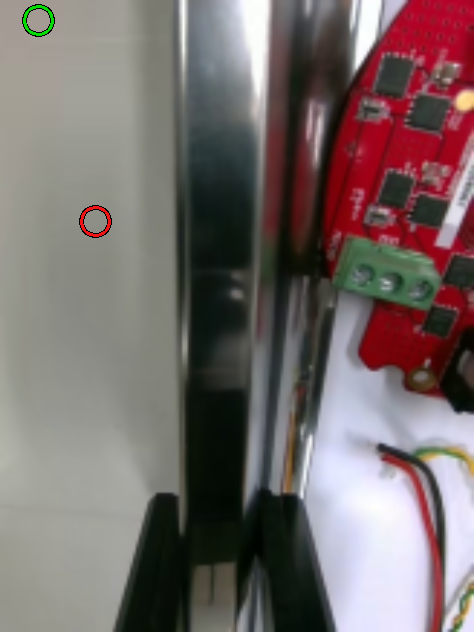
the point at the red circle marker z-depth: 8 centimetres
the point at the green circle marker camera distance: 7 centimetres
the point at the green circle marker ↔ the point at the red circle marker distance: 4 centimetres
